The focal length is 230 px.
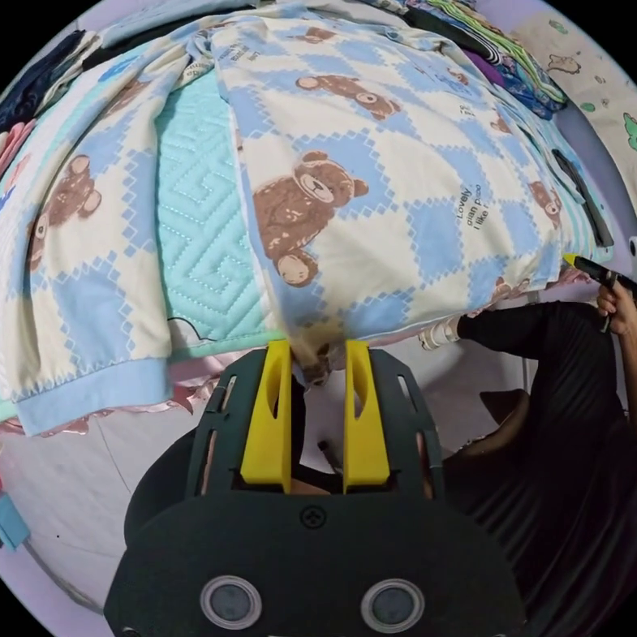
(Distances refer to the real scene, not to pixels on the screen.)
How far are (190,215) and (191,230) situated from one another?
0.012 metres

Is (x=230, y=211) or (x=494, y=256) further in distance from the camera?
(x=494, y=256)

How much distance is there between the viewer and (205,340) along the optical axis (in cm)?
16.2

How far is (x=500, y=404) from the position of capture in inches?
17.44

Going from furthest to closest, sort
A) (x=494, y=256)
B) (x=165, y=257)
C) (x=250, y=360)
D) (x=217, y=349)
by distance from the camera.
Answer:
(x=494, y=256)
(x=217, y=349)
(x=165, y=257)
(x=250, y=360)

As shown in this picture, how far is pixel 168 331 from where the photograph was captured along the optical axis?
137 millimetres

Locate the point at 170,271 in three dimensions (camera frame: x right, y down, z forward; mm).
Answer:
(-102, -34, 137)

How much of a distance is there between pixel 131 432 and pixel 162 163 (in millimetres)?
921

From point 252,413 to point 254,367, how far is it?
2.5cm

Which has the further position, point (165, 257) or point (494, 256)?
point (494, 256)

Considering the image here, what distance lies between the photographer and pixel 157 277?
0.430ft

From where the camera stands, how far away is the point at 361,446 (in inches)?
2.63

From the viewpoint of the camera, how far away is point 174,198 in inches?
5.22

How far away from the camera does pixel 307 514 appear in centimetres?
4.3

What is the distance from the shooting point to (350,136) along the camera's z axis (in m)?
0.167

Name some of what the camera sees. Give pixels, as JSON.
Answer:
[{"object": "blue patterned short sleeve", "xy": [383, 181]}]

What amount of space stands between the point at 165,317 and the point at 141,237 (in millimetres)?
58

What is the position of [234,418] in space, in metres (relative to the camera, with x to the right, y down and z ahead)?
(-0.031, 0.036, 0.076)
